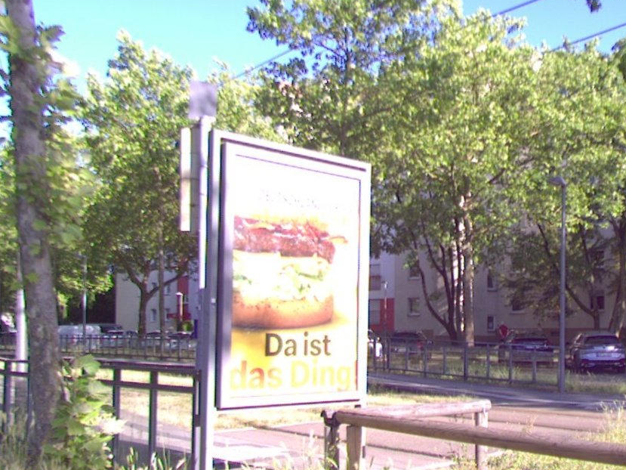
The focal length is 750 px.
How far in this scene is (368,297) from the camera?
6294 mm

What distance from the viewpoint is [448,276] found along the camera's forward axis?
50.4 metres

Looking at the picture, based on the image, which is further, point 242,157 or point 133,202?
point 133,202

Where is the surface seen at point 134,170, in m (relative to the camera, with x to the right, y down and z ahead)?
(-6.50, -2.27, 30.76)

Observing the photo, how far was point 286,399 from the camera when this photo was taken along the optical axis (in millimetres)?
5740

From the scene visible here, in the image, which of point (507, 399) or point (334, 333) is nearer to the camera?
point (334, 333)

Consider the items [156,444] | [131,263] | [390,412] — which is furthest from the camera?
[131,263]

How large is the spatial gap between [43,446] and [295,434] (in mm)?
3271

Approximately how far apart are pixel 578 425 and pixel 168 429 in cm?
583

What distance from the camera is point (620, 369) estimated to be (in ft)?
80.0

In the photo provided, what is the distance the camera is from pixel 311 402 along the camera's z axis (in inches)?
232

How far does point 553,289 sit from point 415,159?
17.8 meters

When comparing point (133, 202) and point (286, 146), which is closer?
point (286, 146)

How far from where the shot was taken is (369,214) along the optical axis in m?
6.47

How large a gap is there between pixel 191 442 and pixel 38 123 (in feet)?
14.9

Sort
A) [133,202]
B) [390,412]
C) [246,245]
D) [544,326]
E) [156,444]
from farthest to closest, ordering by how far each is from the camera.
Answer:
[544,326]
[133,202]
[156,444]
[246,245]
[390,412]

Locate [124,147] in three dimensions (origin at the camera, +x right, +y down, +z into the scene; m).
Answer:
(-7.61, -3.43, 34.26)

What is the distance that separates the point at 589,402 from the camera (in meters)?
13.6

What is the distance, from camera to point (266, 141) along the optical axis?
594 centimetres

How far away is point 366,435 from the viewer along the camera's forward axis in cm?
963

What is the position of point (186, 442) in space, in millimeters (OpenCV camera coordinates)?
(-1480, 2417, 9281)

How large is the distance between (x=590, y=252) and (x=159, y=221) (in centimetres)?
2467

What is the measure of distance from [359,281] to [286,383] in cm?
105
